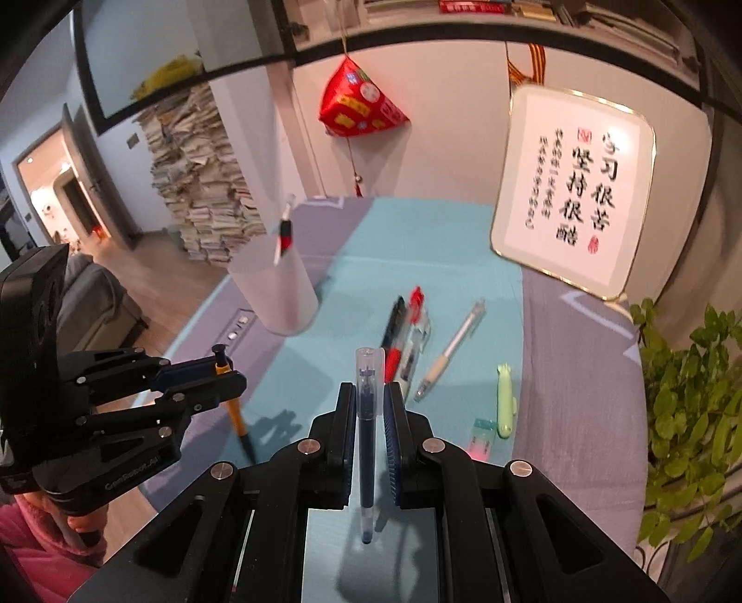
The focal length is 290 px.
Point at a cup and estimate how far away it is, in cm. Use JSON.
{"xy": [279, 291], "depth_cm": 27.5}
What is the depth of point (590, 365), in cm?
22.1
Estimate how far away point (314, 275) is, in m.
0.385
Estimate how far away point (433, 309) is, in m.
0.308
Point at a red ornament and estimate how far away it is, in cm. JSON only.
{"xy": [354, 107], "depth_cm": 45.5}
